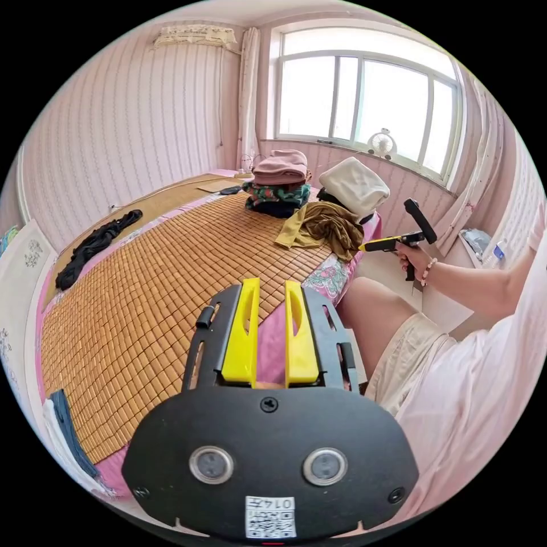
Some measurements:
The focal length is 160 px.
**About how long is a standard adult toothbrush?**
A standard adult toothbrush is about 19 centimetres long.

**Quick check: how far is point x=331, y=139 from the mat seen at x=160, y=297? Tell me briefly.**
Around 80.2 in.

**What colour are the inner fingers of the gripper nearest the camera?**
Bright yellow

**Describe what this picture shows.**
A fisheye view from a gripper shows a bedroom where a person holding another gripper sits on a bed beside folded clothes.

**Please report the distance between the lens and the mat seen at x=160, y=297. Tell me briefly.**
Somewhere near 16.2 in.

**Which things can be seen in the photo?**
A bed with a woven mat, piles of clothes, a window, curtains, a person's arm and legs, and two grippers.

